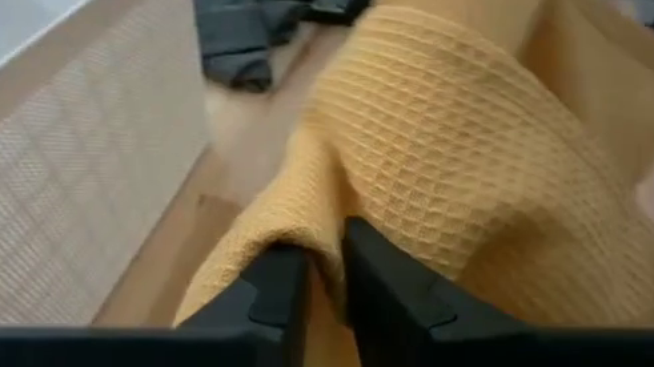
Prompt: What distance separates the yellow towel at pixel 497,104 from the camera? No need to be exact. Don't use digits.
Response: one hundred six millimetres

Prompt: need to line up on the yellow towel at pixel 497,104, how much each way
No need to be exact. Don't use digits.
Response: right: forty-two millimetres / up: thirty-three millimetres

